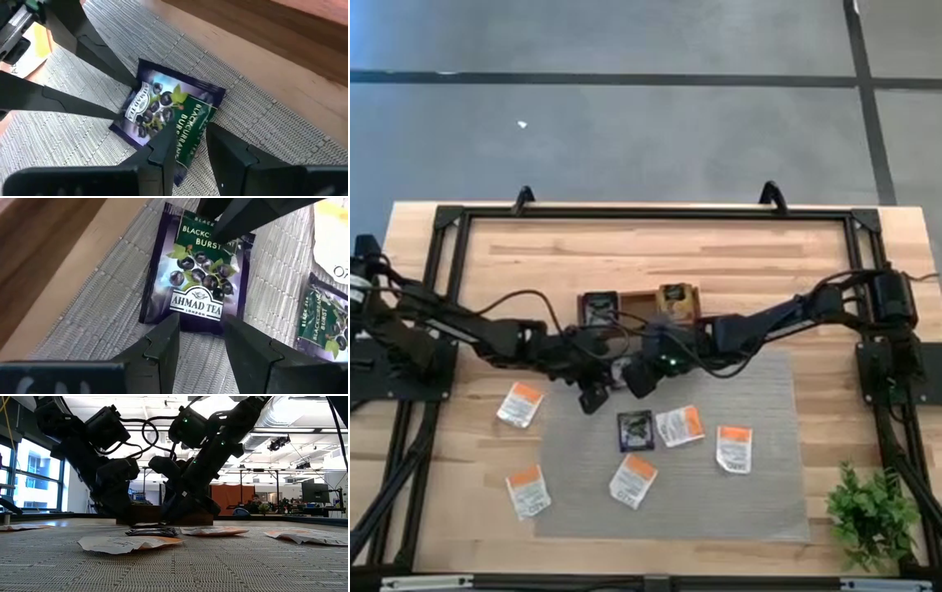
Looking down the gripper's axis, the fingertips are behind the black blackcurrant tea sachet @ (196, 271) by 0.9 centimetres.
You point straight at the black blackcurrant tea sachet @ (196, 271) after moving 0.5 centimetres left and 2.8 centimetres up.
